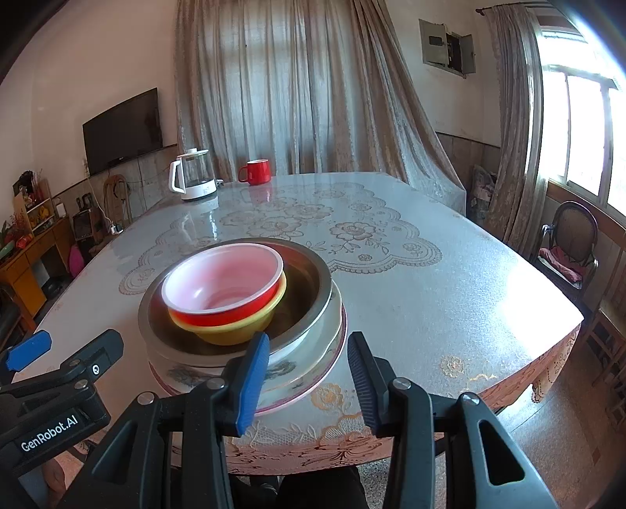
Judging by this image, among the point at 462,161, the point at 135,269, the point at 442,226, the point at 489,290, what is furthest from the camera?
the point at 462,161

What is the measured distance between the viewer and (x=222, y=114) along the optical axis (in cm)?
156.3

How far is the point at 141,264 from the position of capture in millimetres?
392

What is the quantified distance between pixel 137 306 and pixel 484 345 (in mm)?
452

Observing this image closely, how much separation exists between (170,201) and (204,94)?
140.3 cm

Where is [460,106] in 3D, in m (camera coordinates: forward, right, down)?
(1.712, 1.635, -1.793)

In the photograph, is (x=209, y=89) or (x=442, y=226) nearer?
(x=442, y=226)

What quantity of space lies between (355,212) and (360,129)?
1.541 m

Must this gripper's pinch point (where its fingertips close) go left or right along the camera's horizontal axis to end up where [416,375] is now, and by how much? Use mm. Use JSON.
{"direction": "right", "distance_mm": 100}

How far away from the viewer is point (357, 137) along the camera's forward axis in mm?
1689

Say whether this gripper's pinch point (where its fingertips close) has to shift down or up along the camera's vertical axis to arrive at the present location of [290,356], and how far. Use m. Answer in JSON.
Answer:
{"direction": "down", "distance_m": 0.027}

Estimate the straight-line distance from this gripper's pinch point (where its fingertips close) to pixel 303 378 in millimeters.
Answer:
57

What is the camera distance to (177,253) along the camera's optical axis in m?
0.413

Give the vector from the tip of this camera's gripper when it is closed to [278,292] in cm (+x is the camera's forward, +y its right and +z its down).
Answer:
(6.6, -2.5, -2.1)

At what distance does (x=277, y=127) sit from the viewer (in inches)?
65.88

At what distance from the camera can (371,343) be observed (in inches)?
9.03

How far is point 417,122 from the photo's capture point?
1.574m

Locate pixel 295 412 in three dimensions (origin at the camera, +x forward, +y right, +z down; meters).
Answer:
(0.172, -0.009, 0.112)

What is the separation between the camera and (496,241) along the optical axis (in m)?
0.406

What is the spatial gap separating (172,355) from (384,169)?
195.5cm

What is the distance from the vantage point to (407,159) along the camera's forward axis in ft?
5.376

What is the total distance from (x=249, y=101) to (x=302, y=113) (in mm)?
450

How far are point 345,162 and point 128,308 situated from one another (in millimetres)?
1910

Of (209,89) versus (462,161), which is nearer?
(209,89)

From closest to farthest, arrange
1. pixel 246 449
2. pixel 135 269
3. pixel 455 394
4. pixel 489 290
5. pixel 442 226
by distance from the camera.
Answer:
1. pixel 246 449
2. pixel 455 394
3. pixel 489 290
4. pixel 135 269
5. pixel 442 226

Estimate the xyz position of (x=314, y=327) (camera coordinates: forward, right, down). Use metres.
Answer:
(0.197, 0.006, 0.045)

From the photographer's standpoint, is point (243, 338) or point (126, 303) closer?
point (243, 338)
